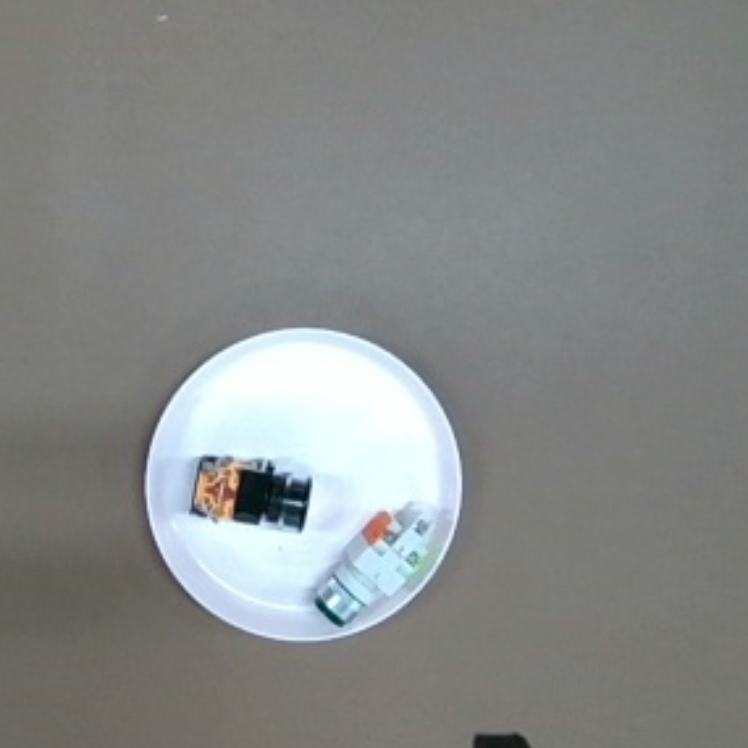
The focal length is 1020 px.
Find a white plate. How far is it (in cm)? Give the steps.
Position in the image: (300, 397)
Edge pixels: (193, 595), (414, 374)
Size in the image = √((414 − 193)² + (595 − 374)²) = 313 px
Real size ≈ 18.4 cm
Depth = focal length × real size ÷ size in the image = 1020 × 18.4 ÷ 313 = 60.0 cm
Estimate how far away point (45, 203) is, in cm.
59.9
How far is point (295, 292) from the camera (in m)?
0.603
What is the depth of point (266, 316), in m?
0.604
